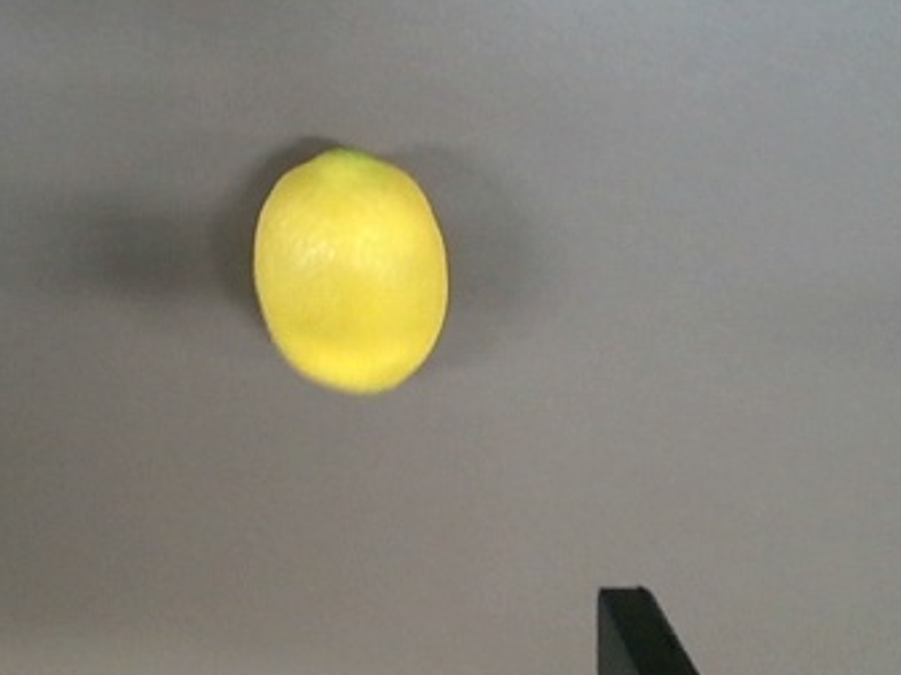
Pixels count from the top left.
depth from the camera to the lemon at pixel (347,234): Approximately 31.5 cm.
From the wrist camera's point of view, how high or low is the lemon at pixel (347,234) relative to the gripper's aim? You need 4.0 cm up.
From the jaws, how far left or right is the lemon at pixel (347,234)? About 0.7 cm to the right.
